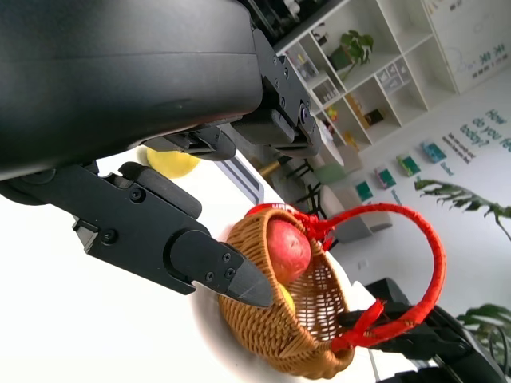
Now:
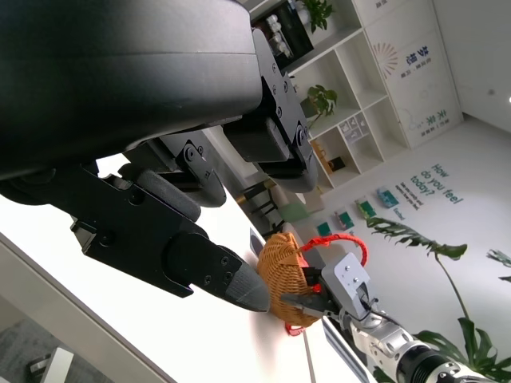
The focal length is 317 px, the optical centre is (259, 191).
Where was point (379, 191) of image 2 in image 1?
[424, 144]
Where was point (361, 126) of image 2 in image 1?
[401, 73]
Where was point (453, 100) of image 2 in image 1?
out of view
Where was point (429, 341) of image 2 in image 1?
[493, 316]
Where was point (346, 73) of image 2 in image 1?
[384, 12]
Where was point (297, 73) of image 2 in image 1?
[327, 18]
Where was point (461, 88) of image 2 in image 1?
out of view
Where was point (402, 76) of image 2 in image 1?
[451, 9]
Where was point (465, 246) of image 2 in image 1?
out of view
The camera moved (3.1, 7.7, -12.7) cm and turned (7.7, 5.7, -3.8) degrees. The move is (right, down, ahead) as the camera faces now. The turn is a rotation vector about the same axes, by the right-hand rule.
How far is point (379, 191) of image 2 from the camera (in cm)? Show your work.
Same point in image 1: (424, 144)
Lens distortion: small
With the camera's turn undone = (424, 144) rotated by (-7.7, -5.7, 3.8) degrees = (386, 197)
Disparity in x = 386 − 379 = 7 px, too small to triangulate
Estimated depth ≈ 386.8 cm
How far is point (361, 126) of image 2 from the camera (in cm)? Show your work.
Same point in image 1: (401, 73)
Lens distortion: small
With the camera's turn undone = (401, 73) rotated by (-7.7, -5.7, 3.8) degrees = (366, 131)
Disparity in x = 366 − 361 = 5 px, too small to triangulate
Estimated depth ≈ 416.1 cm
